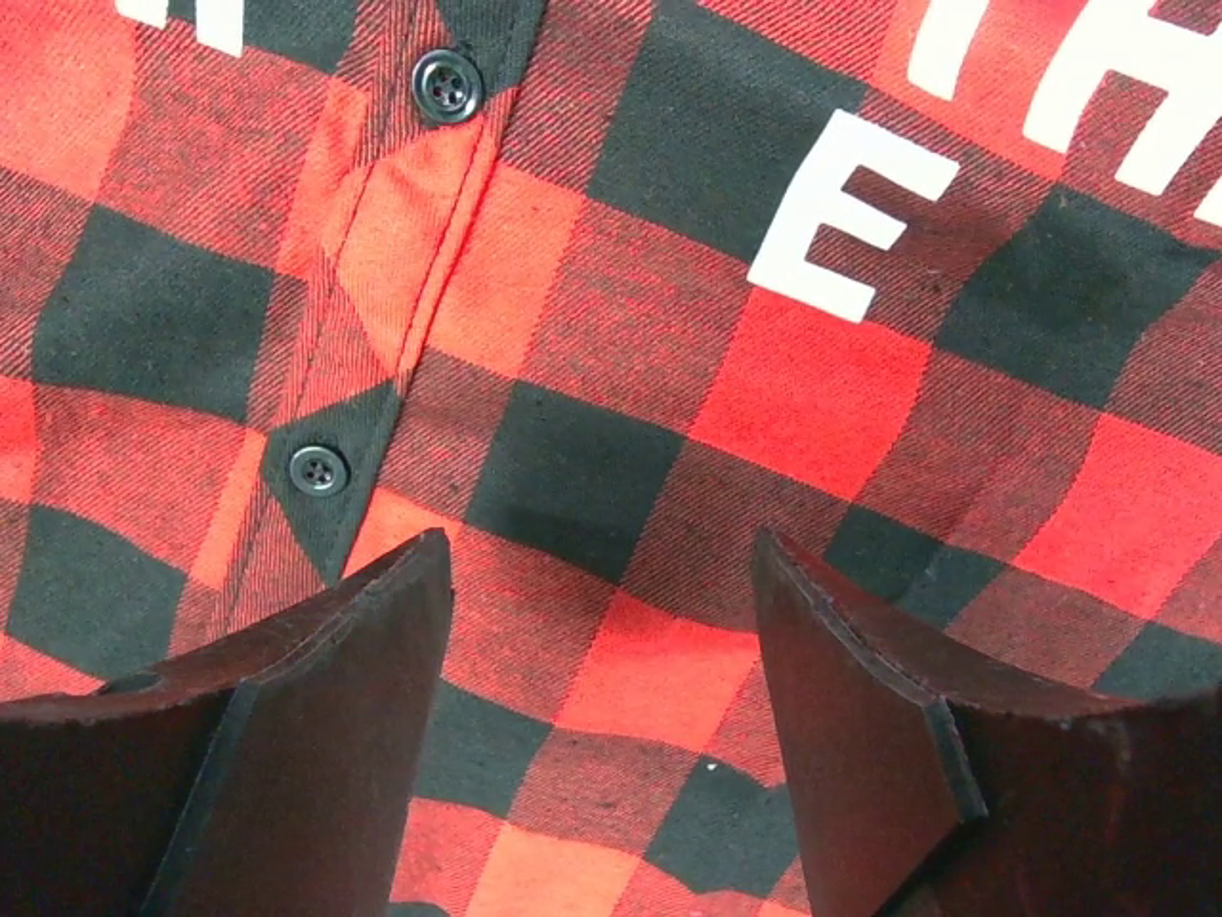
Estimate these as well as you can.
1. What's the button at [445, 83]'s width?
13 millimeters.
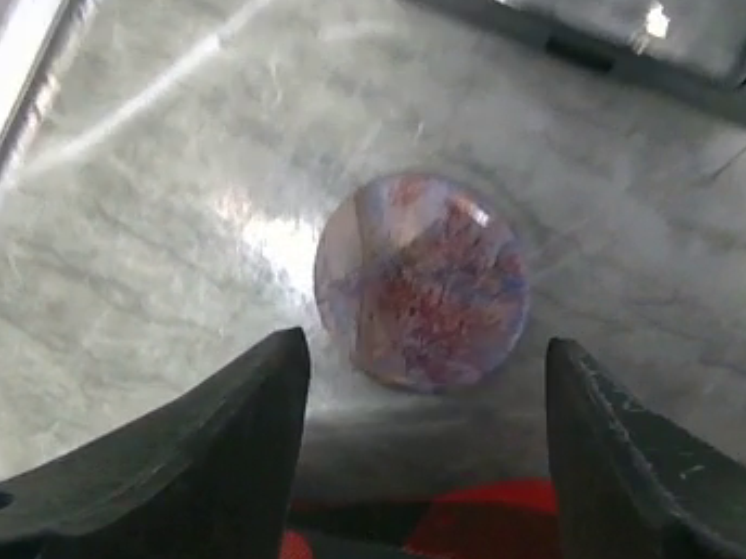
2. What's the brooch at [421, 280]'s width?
43 millimeters.
